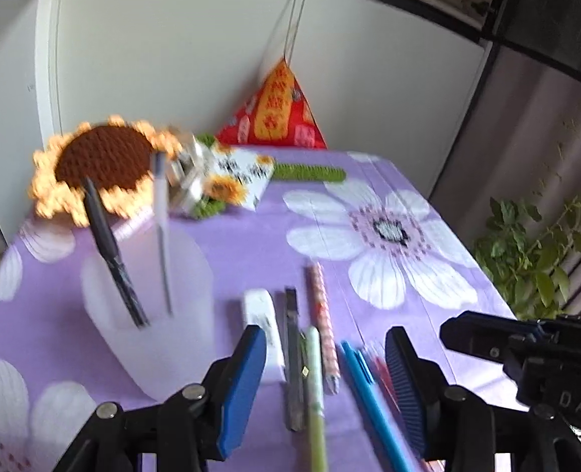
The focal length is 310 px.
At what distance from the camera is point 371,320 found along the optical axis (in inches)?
10.24

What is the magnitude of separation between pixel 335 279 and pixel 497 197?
2.291 ft

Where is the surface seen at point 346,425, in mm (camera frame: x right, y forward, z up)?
(36, 183, -132)

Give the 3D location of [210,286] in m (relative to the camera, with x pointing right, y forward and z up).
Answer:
(-0.042, 0.156, -0.026)

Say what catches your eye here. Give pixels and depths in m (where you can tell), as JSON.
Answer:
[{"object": "cup", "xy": [148, 309]}, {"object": "table", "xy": [429, 249], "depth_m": 0.356}]

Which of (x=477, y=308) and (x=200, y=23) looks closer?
(x=477, y=308)

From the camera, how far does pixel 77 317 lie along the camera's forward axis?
0.694ft

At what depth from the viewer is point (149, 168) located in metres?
0.326

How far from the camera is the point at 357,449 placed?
0.169 metres

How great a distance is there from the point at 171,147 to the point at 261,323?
9.48 inches

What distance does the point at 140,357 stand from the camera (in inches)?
5.42

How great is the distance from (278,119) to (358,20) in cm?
30.7

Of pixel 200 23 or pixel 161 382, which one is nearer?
pixel 161 382

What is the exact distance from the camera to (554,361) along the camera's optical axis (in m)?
0.070

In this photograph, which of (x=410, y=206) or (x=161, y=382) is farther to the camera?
(x=410, y=206)

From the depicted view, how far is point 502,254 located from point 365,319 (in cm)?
46.0

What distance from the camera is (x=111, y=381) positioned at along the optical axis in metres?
0.178

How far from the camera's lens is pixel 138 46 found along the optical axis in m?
0.474
